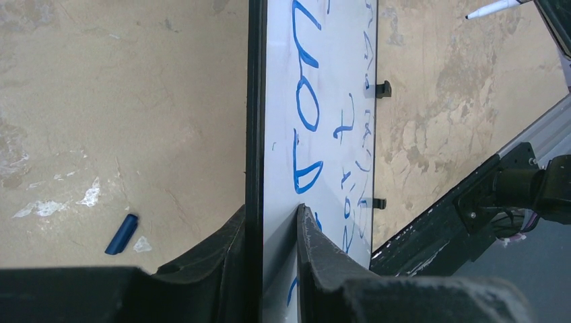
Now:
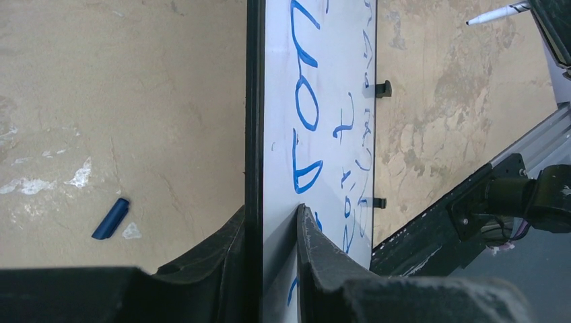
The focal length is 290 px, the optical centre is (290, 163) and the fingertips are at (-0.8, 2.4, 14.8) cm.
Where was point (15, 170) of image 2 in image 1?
[30, 194]
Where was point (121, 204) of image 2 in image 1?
[130, 219]
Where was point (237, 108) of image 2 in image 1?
[236, 118]
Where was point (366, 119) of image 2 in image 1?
[366, 120]
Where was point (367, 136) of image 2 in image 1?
[368, 138]
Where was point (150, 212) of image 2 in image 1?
[158, 226]
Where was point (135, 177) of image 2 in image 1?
[141, 193]
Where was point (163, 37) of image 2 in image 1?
[160, 55]
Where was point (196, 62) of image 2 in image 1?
[194, 77]
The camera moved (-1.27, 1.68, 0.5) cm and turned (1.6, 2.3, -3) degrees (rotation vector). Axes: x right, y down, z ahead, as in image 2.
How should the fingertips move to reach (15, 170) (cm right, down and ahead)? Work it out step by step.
In image 1: (30, 194)
Lens distortion: small
Corrected for the turn = (30, 194) rotated by (-1.6, -2.3, 3) degrees = (6, 189)
Parallax in y = 189 − 170 = 19 px
Pixels from centre = 189 − 163 = 26 px
Depth = (focal length × move down − pixels from centre × move ahead) / parallax = (290 × 1.68 − 26 × 0.5) / 19 = (487.2 − 13) / 19 = 474.2 / 19 = 25.0 cm
Right of the camera ≈ -24.0 cm
Down from the camera ≈ 0.6 cm
Offset = (right, down, depth) − fingertips = (-24.0, 0.6, 25.0) − (-0.8, 2.4, 14.8) = (-23.2, -1.8, 10.2) cm
Would closing now pinch that exact spot? no
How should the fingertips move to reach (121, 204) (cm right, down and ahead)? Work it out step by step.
In image 1: (130, 219)
Lens distortion: small
Corrected for the turn = (130, 219) rotated by (-1.6, -2.3, 3) degrees = (110, 220)
Parallax in y = 220 − 204 = 16 px
Pixels from centre = 220 − 163 = 57 px
Depth = (focal length × move down − pixels from centre × move ahead) / parallax = (290 × 1.68 − 57 × 0.5) / 16 = (487.2 − 28.5) / 16 = 458.7 / 16 = 28.7 cm
Right of the camera = (x − centre x) × depth / focal length = (121 − 290) × 28.7 / 290 = -16.7 cm
Down from the camera = (y − centre y) × depth / focal length = (204 − 163) × 28.7 / 290 = 4.1 cm
Offset = (right, down, depth) − fingertips = (-16.7, 4.1, 28.7) − (-0.8, 2.4, 14.8) = (-15.9, 1.7, 13.9) cm
Would closing now pinch that exact spot? no
